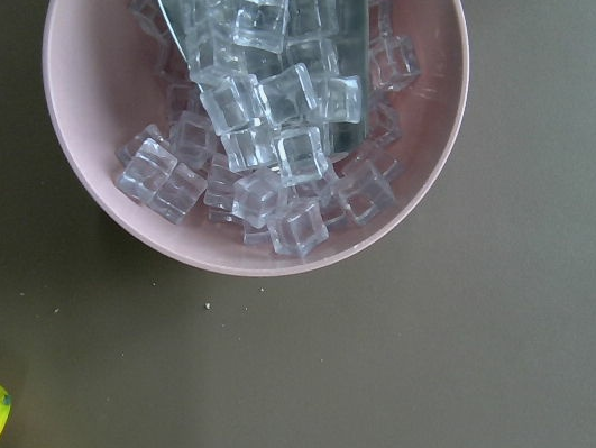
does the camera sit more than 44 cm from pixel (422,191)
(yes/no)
no
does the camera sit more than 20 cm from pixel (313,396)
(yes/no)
yes
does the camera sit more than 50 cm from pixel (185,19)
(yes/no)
no
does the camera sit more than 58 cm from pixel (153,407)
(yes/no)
no
